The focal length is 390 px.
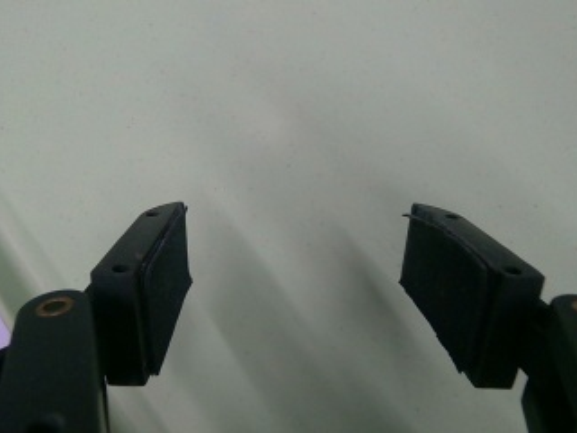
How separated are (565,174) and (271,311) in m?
0.111

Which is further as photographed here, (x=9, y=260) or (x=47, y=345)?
(x=9, y=260)

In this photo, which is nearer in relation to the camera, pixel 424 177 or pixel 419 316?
pixel 419 316

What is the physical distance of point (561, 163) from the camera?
141 mm

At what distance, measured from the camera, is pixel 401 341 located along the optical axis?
0.122 meters

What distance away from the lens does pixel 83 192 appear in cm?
13.7

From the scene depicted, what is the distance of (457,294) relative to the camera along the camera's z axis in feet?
0.265

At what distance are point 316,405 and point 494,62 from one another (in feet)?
0.457

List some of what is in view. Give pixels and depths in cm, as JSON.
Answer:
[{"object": "tray", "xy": [332, 109], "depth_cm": 14.7}]

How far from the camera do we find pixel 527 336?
72 millimetres

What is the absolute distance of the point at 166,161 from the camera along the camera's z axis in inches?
5.54

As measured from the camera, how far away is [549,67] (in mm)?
153

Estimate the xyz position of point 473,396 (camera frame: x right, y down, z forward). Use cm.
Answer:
(4.7, 4.6, 10.2)

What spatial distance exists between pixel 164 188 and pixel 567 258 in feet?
0.445

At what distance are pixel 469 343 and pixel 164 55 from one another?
0.477 feet

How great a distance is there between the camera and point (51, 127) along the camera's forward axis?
14.5 centimetres

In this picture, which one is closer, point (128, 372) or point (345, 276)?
point (128, 372)

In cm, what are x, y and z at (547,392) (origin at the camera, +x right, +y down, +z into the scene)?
(4.1, 2.8, 6.5)
